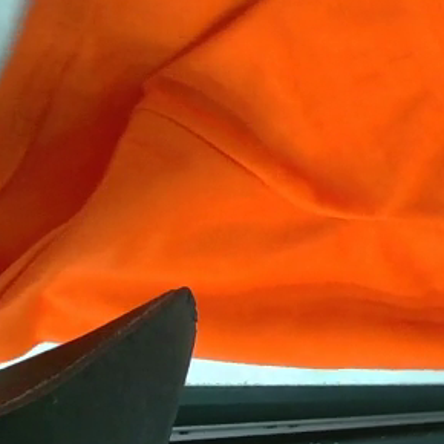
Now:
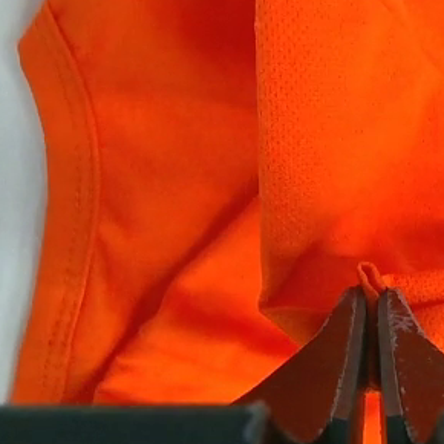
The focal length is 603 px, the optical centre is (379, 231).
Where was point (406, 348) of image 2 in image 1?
on the gripper
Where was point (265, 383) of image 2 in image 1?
on the gripper
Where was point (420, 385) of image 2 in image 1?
on the gripper
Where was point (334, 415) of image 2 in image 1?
on the gripper
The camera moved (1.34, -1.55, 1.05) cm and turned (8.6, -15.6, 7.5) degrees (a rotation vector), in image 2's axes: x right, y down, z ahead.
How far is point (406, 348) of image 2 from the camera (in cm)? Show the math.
Match in image 1: it moves with the camera, so can't triangulate
Depth ≈ 10.1 cm
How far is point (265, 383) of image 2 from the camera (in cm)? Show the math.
Match in image 1: it moves with the camera, so can't triangulate
Depth ≈ 8.7 cm
